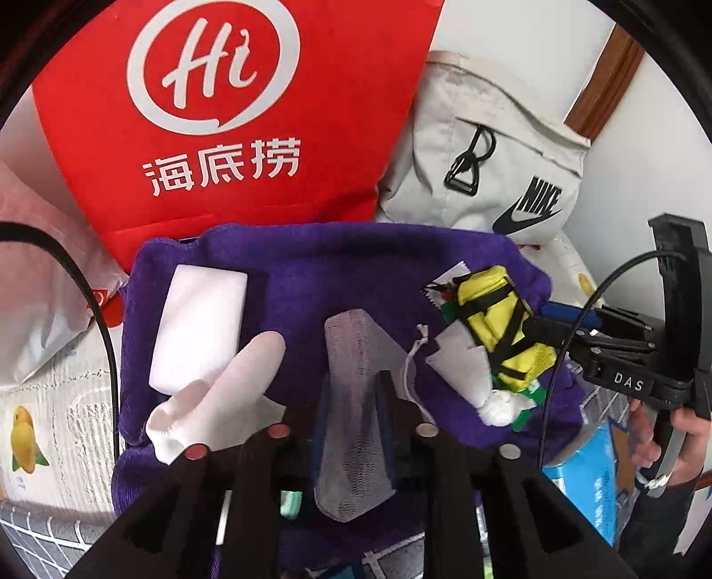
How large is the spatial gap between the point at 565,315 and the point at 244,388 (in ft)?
0.78

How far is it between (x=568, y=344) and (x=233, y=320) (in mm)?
211

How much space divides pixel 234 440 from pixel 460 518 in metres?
0.08

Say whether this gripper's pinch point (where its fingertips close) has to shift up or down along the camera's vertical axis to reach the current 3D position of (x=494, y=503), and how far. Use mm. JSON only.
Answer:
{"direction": "down", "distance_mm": 21}

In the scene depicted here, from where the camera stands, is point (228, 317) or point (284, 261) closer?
point (228, 317)

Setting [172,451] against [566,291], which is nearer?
[172,451]

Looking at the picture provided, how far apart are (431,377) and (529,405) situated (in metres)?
0.10

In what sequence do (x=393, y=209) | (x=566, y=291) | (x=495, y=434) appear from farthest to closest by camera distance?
(x=566, y=291)
(x=393, y=209)
(x=495, y=434)

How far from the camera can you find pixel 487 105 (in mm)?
160

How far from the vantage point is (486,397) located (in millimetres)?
174

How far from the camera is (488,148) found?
0.599 ft

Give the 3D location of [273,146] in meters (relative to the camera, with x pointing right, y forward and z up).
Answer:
(-0.044, 0.130, 0.092)

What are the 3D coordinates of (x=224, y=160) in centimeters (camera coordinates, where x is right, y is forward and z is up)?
(-7.3, 12.7, 8.5)

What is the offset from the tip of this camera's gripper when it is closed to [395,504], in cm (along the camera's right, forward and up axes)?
(2.7, 0.5, -8.5)

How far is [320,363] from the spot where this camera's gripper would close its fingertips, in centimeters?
5.2

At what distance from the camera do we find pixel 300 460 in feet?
0.23

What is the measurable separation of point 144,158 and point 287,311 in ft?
0.47

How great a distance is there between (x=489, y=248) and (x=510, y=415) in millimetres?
158

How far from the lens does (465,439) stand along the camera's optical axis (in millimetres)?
170

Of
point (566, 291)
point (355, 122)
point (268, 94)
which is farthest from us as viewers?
point (566, 291)

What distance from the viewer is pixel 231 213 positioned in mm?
164

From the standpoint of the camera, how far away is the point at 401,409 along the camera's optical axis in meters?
0.09

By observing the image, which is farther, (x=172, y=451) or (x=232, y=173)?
(x=232, y=173)

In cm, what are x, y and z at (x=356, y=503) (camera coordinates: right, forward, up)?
(0.2, 10.4, -9.0)

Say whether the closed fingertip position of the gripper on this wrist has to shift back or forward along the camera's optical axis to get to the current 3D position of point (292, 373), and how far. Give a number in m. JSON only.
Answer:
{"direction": "forward", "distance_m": 0.040}

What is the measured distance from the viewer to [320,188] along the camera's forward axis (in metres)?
0.17

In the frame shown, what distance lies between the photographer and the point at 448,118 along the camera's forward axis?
17.3cm
